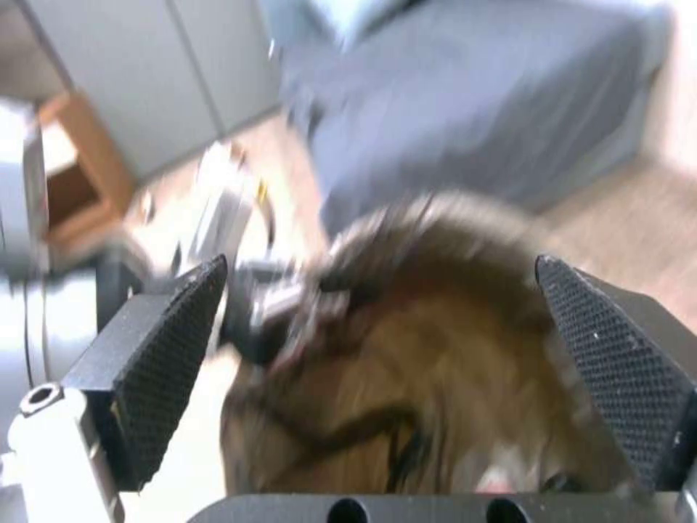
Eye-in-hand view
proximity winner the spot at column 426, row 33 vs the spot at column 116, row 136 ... the spot at column 426, row 33
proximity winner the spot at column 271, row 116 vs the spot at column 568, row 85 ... the spot at column 568, row 85
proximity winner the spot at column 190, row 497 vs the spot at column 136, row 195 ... the spot at column 190, row 497
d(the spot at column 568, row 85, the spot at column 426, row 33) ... 0.42 metres
